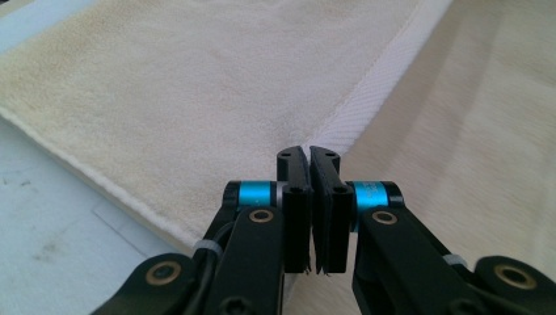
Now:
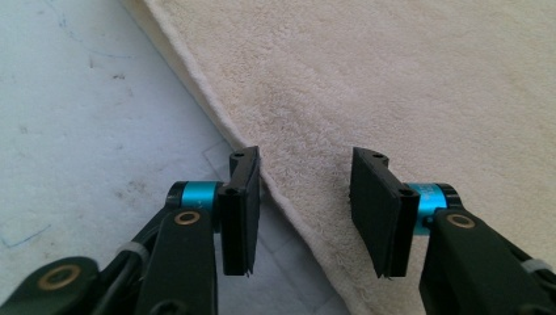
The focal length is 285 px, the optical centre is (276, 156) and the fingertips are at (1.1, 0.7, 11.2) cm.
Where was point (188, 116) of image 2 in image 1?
[78, 191]
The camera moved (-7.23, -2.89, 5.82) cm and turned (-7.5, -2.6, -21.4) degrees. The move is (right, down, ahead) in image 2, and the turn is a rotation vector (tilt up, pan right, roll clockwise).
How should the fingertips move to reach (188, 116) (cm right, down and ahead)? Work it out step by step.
In image 1: (78, 191)
Lens distortion: small
Without the rotation = (78, 191) rotated by (7.5, 2.6, 21.4) degrees = (102, 83)
Disparity in x = 102 - 188 = -86 px
Pixels from centre = 102 - 276 = -174 px
Depth = (focal length * move right - pixels from centre * move ahead) / disparity = (285 * (-7.23) - (-174) * 5.82) / (-86) = (-2060.55 - (-1012.68)) / (-86) = -1047.87 / (-86) = 12.2 cm
Right of the camera = (x - centre x) * depth / focal length = (188 - 276) * 12.2 / 285 = -3.8 cm
Down from the camera = (y - centre y) * depth / focal length = (116 - 156) * 12.2 / 285 = -1.7 cm
From the fingertips = (right, down, depth) - fingertips = (-3.8, -1.7, 12.2) - (1.1, 0.7, 11.2) = (-4.9, -2.4, 1.0) cm
Is that point where the fingertips would close? no
